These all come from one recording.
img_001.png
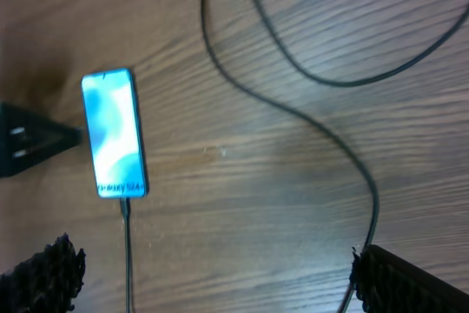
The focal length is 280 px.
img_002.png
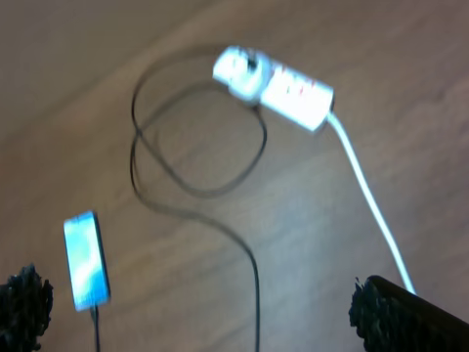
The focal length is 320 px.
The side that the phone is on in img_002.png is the left.
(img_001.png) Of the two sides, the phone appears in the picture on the left.
